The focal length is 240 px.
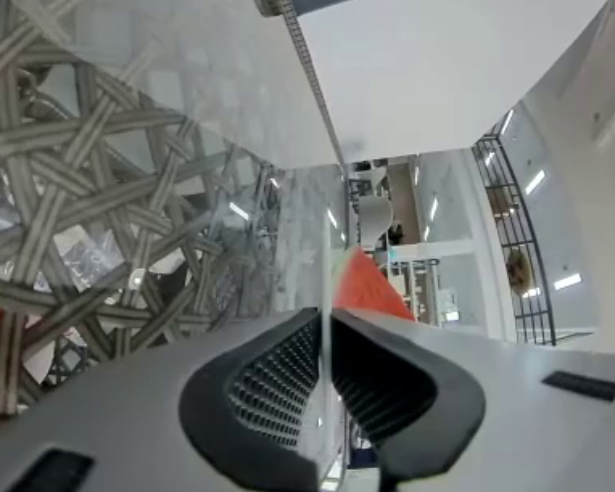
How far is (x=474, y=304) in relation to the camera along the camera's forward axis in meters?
3.898

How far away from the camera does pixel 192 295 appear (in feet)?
0.370

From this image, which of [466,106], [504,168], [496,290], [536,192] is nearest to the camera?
[466,106]

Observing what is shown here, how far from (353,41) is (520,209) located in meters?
4.850

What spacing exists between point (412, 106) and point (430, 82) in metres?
0.347

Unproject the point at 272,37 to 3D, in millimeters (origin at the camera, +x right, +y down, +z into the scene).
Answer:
(-38, -205, 185)

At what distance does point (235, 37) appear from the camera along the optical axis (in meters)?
0.129

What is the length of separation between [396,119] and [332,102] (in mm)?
774

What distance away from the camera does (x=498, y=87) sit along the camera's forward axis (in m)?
1.645

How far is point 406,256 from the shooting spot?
4.164 metres

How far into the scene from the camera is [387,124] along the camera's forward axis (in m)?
2.379

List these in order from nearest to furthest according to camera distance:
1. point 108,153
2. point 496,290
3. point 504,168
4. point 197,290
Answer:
point 108,153 < point 197,290 < point 496,290 < point 504,168

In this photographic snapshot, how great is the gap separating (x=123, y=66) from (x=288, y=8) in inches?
10.08

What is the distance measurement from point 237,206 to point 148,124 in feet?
0.248

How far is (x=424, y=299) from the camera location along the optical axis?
4.234m

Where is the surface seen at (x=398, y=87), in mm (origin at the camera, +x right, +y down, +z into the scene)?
(843, -1436, 1822)

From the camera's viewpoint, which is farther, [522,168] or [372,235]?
[522,168]

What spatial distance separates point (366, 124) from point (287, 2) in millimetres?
2529

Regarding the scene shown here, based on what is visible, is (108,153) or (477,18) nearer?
(108,153)

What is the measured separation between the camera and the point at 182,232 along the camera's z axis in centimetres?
10.7

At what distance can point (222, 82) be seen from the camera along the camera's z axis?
0.125 meters

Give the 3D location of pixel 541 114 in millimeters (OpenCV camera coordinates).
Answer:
(5675, -2849, 3768)

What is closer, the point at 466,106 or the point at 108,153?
the point at 108,153
